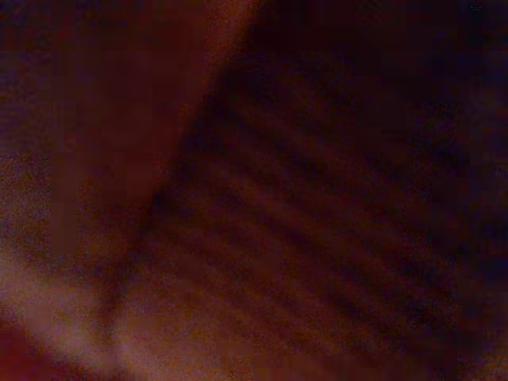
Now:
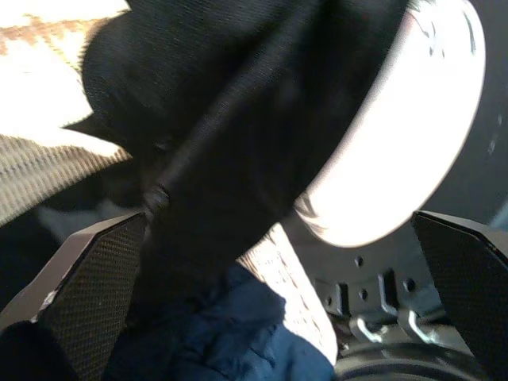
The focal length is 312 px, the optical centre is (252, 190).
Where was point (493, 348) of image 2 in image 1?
on the gripper
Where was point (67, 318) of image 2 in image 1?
on the gripper
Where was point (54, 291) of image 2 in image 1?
on the gripper
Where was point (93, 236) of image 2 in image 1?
on the gripper
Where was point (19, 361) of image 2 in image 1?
on the gripper
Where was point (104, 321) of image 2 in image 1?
on the gripper
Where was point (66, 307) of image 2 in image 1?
on the gripper
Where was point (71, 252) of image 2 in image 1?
on the gripper
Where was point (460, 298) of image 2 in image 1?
on the gripper
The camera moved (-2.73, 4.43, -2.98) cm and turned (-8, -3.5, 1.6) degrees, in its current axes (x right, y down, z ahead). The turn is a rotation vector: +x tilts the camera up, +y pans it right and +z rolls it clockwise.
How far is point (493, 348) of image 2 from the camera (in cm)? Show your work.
In image 1: it moves with the camera, so can't triangulate
Depth by eye ~ 7.3 cm
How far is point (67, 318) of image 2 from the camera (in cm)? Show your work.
In image 1: it moves with the camera, so can't triangulate
Depth by eye ~ 6.2 cm
